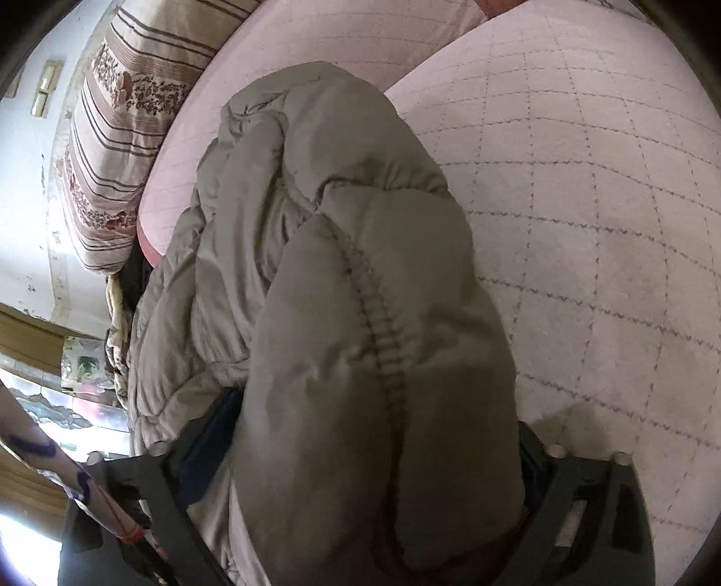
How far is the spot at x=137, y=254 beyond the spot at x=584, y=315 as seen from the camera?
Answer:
18.7 inches
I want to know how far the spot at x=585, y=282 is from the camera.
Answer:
2.8 inches
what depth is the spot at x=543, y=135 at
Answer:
3.7 inches
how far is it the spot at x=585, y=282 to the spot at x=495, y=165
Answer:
2.9 inches
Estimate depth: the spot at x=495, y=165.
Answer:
4.4 inches
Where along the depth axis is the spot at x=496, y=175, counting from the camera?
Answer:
4.3 inches
